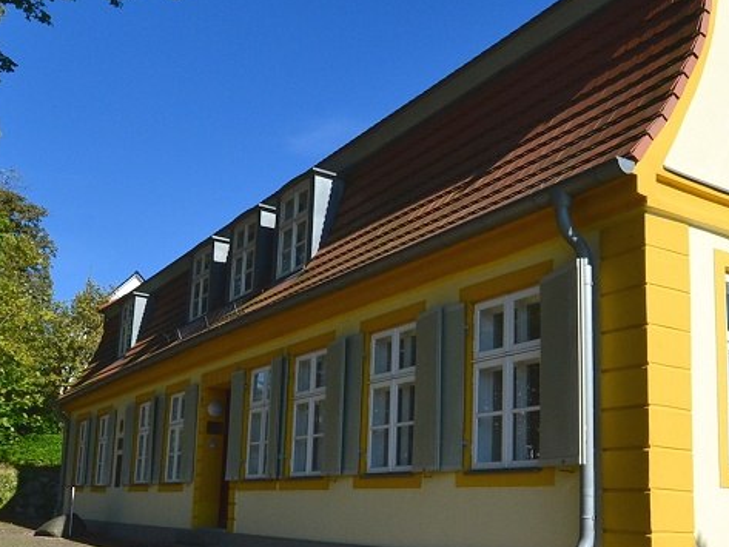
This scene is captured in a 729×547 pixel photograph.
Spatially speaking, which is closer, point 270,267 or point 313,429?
point 313,429

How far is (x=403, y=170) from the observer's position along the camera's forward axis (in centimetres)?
1298

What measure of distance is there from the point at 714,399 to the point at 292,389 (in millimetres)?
6848

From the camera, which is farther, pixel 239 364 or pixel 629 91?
pixel 239 364

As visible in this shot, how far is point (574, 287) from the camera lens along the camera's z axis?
8.37m

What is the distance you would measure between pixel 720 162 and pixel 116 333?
65.3 ft

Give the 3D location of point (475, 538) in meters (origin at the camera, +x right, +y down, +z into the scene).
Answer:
(1.03, 2.46, 9.35)

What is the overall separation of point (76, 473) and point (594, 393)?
21.0m

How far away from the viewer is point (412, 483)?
10441 millimetres

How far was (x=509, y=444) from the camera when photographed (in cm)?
917

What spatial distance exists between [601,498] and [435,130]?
19.7ft

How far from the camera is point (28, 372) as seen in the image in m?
32.1

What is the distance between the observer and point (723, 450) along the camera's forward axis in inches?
313

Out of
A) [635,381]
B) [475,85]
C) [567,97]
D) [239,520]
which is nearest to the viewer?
[635,381]

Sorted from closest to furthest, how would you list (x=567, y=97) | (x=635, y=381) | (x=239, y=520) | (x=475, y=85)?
(x=635, y=381) < (x=567, y=97) < (x=475, y=85) < (x=239, y=520)

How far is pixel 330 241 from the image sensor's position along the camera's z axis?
1427cm

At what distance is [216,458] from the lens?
1765 centimetres

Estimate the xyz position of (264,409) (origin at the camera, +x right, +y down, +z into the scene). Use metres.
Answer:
(-1.42, 1.94, 14.64)

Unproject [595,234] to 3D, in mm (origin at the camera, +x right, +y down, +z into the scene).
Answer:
(1971, -327, 8535)

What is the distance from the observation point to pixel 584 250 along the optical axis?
8355 mm

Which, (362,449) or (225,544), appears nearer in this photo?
(362,449)

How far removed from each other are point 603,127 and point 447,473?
3.64 metres

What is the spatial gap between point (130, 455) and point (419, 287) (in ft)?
40.8
